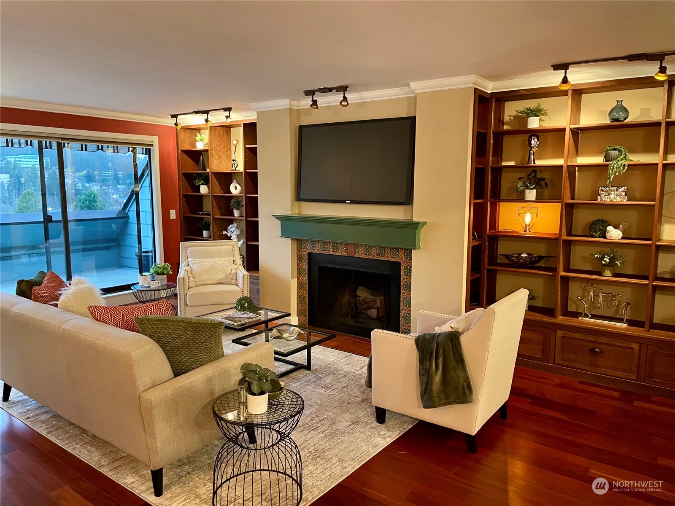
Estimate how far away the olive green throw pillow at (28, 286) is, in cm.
377.1
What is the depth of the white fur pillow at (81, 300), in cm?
326.4
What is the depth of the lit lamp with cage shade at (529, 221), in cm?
475.0
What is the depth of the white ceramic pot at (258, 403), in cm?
246.3
